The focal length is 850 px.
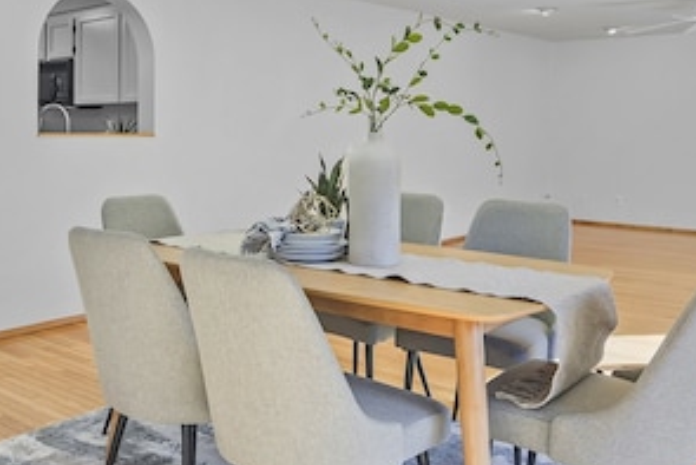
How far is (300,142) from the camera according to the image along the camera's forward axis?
6.61 metres

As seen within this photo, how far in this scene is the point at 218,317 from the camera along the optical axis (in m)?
1.92

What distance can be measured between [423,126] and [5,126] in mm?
4701

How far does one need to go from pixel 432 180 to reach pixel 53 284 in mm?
4634

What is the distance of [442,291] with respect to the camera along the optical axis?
227cm

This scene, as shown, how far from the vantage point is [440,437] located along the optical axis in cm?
218

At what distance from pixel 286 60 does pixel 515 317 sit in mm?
4699

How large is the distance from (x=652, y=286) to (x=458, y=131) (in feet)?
9.32

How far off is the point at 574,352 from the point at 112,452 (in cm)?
133

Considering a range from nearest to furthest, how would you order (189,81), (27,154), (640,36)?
1. (27,154)
2. (189,81)
3. (640,36)

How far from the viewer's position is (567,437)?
2.08 meters

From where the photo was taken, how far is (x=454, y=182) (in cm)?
895

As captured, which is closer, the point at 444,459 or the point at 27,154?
the point at 444,459

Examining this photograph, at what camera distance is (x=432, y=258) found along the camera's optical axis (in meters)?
2.82

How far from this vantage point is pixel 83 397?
11.8 ft

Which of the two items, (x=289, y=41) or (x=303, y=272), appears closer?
(x=303, y=272)

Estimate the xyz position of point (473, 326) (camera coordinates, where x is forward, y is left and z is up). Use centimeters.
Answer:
(198, -28, -22)

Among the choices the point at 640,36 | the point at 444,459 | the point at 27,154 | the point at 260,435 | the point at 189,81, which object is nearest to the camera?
the point at 260,435

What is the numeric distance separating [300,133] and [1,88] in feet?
8.68

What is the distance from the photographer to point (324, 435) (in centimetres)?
187

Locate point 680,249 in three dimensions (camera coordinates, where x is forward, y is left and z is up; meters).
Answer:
(9.04, -3.27, -0.18)

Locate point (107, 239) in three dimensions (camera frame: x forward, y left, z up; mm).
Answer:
(2166, 628, -18)

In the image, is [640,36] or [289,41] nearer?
[289,41]
